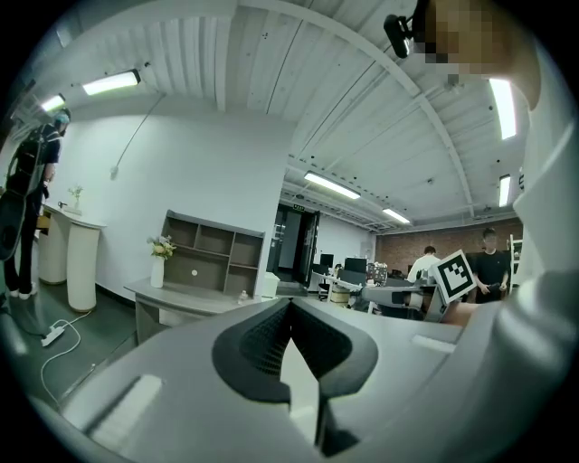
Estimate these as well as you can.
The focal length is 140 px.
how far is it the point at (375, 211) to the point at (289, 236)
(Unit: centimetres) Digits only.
274.7

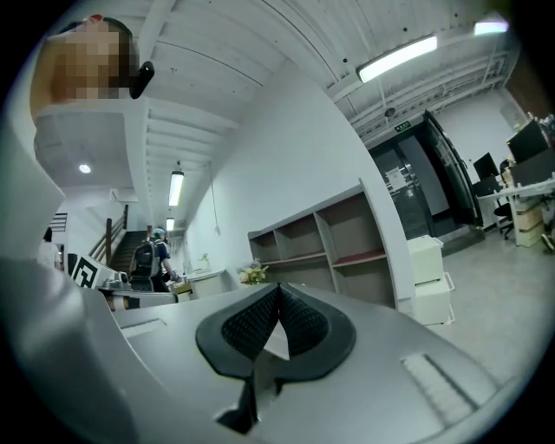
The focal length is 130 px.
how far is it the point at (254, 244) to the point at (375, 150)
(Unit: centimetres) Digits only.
335.0

